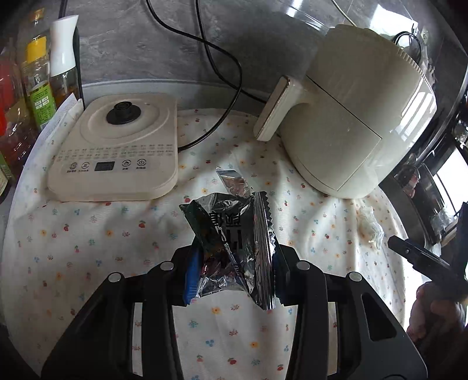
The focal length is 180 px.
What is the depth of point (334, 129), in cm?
20.0
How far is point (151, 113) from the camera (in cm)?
23.8
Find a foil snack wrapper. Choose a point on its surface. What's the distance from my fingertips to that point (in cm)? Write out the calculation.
Where the fingertips would meet: at (233, 233), depth ~ 13.1 cm
Foil snack wrapper: at (233, 227), depth ~ 9.8 cm
Ahead = object depth - fingertip depth = 9.8 - 13.1 = -3.3 cm
Right of the fingertips ~ 0.0 cm
Down from the fingertips ~ -1.2 cm
Distance = sqrt(ahead**2 + right**2 + down**2) = sqrt((-3.3)**2 + 0.0**2 + (-1.2)**2) = 3.5 cm
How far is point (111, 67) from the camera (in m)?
0.22
